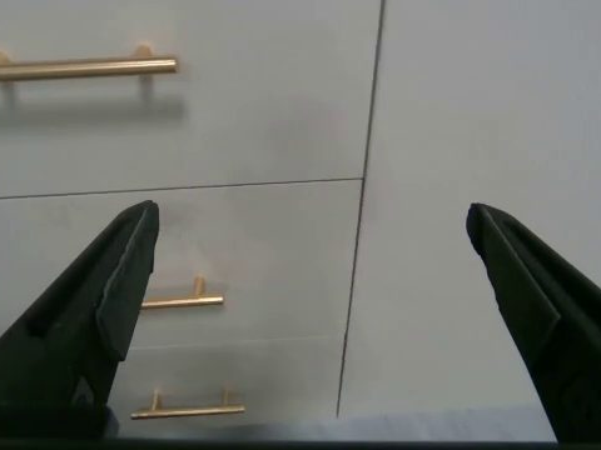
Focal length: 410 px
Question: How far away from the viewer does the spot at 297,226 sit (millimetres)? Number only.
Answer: 368

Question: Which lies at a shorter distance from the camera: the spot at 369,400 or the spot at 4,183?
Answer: spot at 4,183

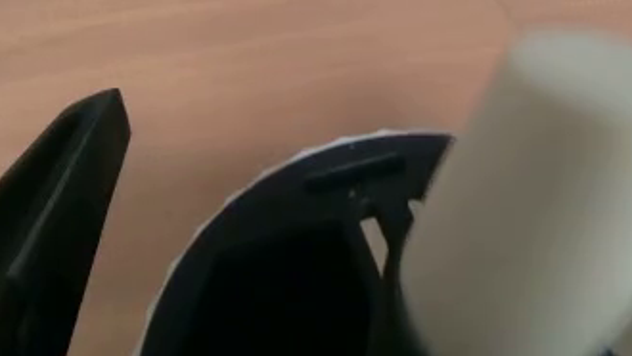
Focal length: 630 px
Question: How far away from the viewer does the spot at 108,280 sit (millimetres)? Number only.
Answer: 368

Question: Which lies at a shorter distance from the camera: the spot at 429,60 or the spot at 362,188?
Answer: spot at 362,188

